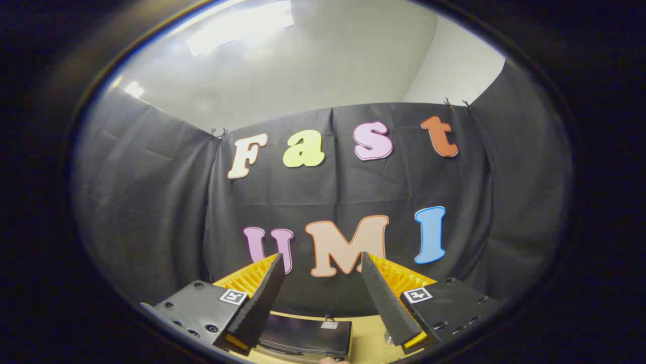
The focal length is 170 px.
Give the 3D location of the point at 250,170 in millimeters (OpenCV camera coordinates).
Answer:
(-440, -118, 871)

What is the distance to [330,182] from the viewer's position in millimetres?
746

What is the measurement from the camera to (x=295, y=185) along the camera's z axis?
2.550 ft

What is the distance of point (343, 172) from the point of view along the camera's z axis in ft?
2.46

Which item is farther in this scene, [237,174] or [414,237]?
[237,174]

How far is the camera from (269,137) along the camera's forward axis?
3.019 feet

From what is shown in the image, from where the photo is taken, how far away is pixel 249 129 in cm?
99.2

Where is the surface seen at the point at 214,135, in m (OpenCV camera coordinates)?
(-0.926, -0.505, 1.070)

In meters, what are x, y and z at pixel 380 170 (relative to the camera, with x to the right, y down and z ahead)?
(0.245, -0.097, 0.721)

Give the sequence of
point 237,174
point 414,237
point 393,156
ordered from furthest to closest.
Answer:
point 237,174 → point 393,156 → point 414,237

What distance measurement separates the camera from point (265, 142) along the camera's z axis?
914 millimetres

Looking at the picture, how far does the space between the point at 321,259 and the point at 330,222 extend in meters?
0.19

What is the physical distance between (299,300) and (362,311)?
1.032 feet

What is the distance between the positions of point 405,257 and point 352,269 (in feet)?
0.78

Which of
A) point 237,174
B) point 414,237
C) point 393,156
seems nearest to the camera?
point 414,237

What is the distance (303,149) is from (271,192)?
0.982 feet

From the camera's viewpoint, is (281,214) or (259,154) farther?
(259,154)

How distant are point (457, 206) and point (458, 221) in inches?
3.19

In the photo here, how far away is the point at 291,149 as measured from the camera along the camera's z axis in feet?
2.78

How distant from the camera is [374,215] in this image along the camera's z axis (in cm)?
66.9

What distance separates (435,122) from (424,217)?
2.024 feet

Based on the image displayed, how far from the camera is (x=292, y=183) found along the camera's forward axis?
30.88 inches

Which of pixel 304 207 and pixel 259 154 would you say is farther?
pixel 259 154
